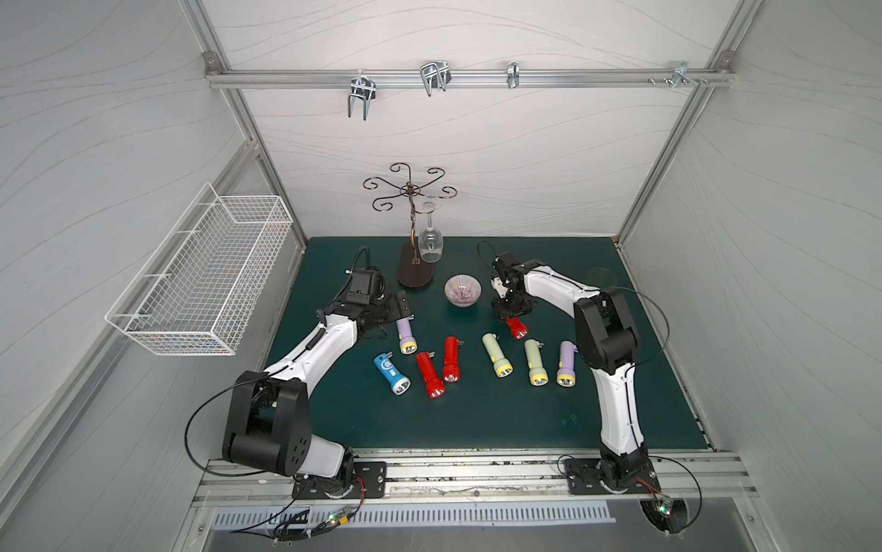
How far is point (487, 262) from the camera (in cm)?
118.4
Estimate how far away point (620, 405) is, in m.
0.620
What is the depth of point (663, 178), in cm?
104.5
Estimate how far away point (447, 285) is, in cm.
104.2
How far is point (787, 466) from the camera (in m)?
0.673
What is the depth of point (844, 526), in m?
0.579
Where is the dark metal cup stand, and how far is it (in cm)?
(412, 272), 113.7 cm
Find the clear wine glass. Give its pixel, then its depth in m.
(429, 238), 0.910 m
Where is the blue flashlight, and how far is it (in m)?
(399, 385), 0.860 m
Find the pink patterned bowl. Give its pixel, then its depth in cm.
(461, 290), 107.5 cm
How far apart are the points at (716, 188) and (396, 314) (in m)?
0.860
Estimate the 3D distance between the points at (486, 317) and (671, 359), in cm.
55.9
